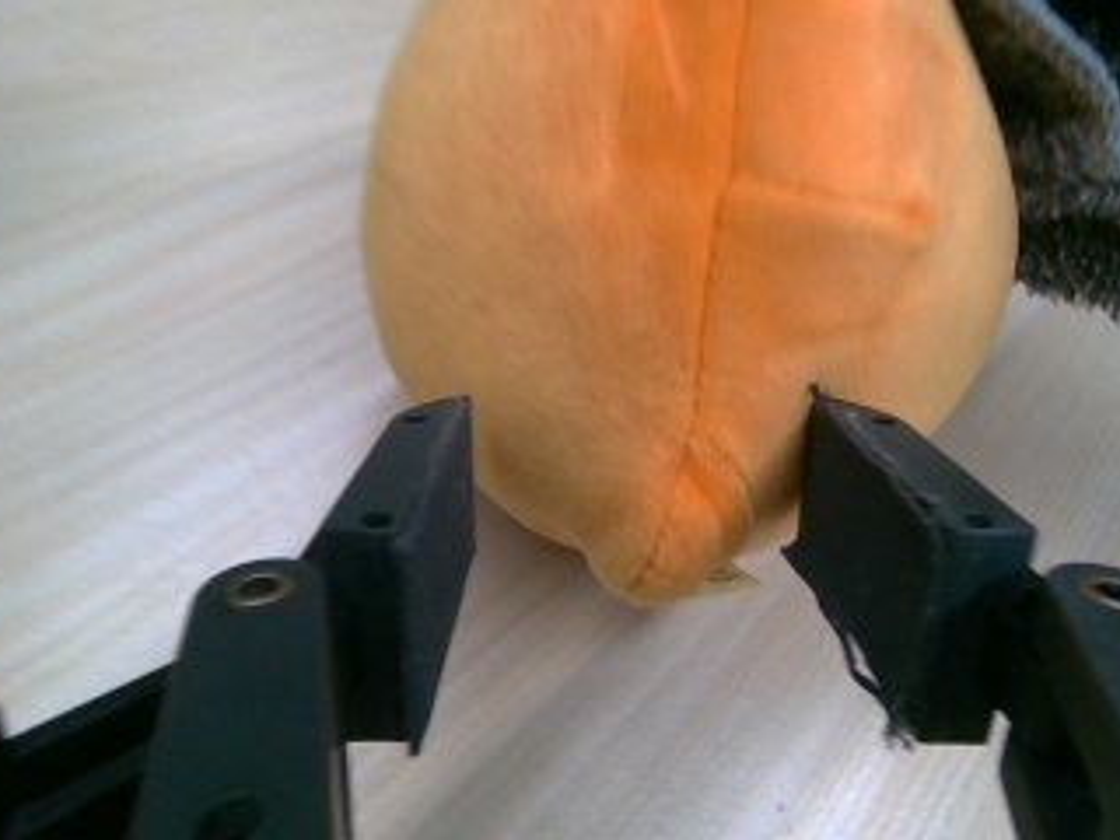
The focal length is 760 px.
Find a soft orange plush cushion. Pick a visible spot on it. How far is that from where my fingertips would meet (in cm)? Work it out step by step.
Where the fingertips would meet: pixel (642, 470), depth ≈ 11.4 cm
Soft orange plush cushion: pixel (687, 218), depth ≈ 10.8 cm
Forward = object depth − fingertip depth = 10.8 − 11.4 = -0.6 cm
Right of the fingertips ≈ 0.6 cm
Down from the fingertips ≈ -3.6 cm
Distance = √(forward² + right² + down²) = √((-0.6)² + 0.6² + (-3.6)²) = 3.7 cm
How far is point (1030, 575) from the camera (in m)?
0.072
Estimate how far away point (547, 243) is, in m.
0.103
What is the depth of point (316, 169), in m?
0.216
